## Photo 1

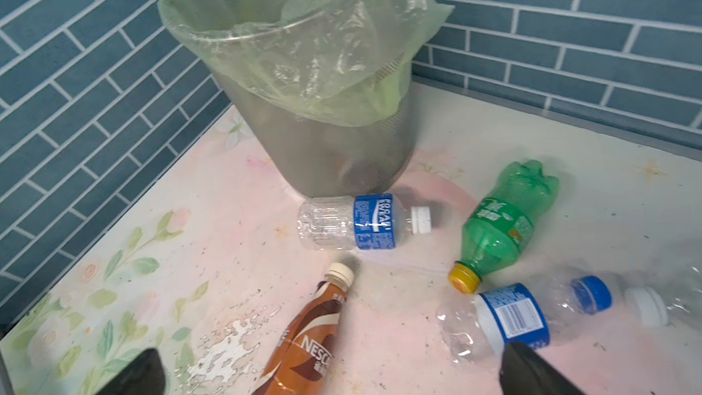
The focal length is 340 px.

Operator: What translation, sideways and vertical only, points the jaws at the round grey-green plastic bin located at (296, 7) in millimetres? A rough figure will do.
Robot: left: 21, then up: 72
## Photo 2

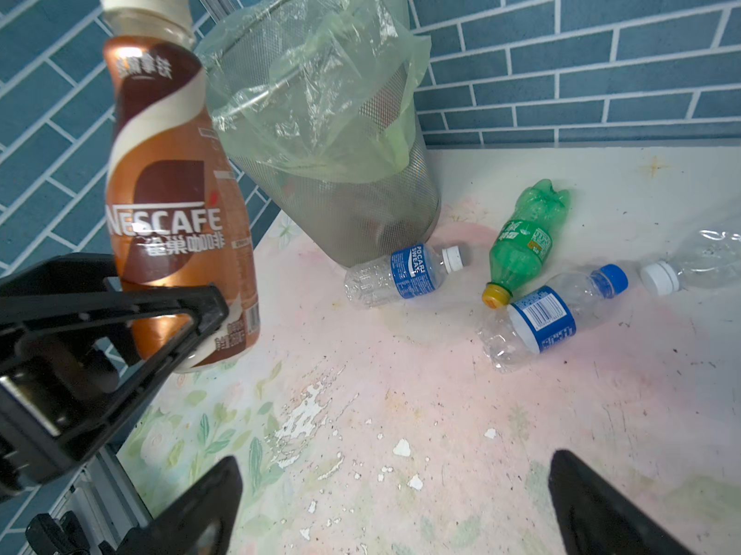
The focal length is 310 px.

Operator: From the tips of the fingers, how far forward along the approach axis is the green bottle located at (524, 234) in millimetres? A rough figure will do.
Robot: 283
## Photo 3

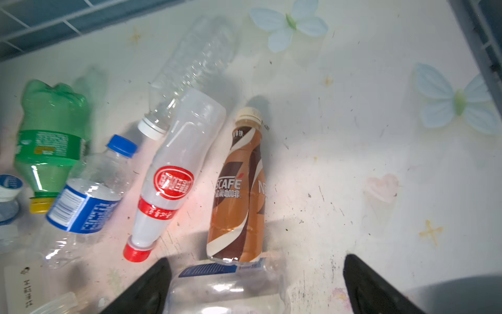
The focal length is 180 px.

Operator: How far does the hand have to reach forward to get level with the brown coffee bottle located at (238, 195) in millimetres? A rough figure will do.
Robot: 85
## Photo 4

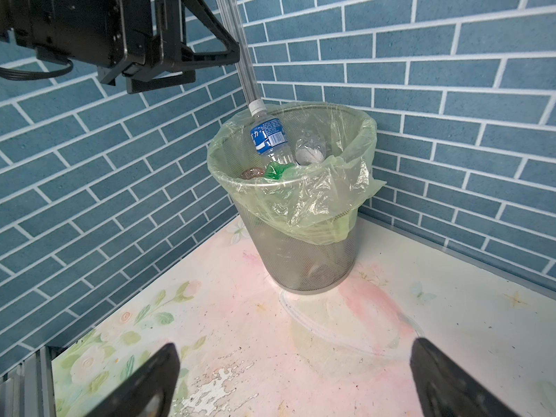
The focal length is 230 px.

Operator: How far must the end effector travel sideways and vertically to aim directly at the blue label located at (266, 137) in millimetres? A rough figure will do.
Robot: left: 43, then up: 15
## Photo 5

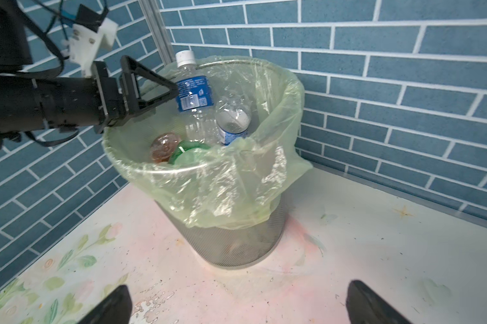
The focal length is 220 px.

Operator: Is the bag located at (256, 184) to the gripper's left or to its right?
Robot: right
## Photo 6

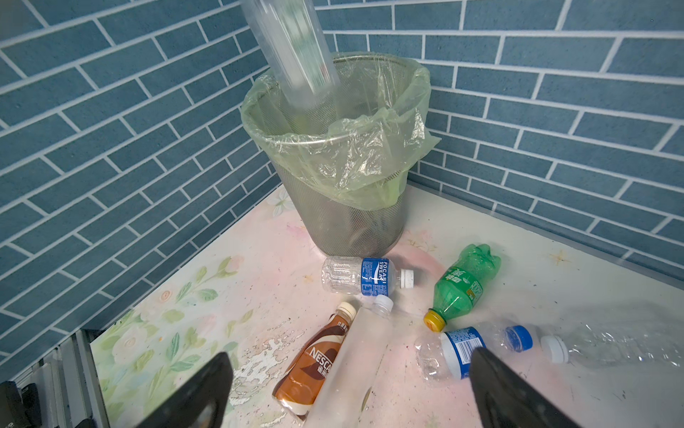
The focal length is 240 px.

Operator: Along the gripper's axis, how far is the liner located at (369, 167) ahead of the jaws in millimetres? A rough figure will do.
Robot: 206
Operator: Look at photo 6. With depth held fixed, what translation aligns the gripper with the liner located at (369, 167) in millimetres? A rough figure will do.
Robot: right: 28, then up: 19
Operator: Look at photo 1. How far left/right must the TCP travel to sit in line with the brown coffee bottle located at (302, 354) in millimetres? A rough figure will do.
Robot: left: 23
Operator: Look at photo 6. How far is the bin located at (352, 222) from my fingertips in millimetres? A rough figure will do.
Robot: 320
